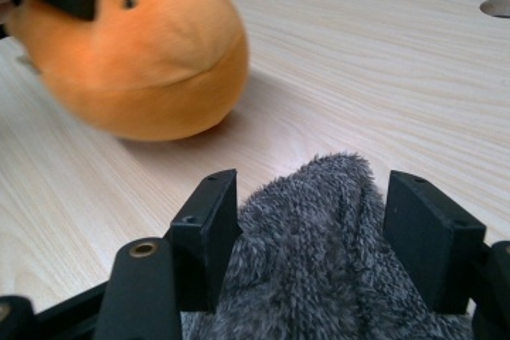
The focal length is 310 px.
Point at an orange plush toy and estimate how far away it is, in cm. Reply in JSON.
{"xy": [143, 67], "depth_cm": 16.8}
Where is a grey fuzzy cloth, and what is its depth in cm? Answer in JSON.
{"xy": [318, 285], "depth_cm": 10.7}
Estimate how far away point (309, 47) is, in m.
0.308
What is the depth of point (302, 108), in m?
0.244
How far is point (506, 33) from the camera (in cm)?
27.5
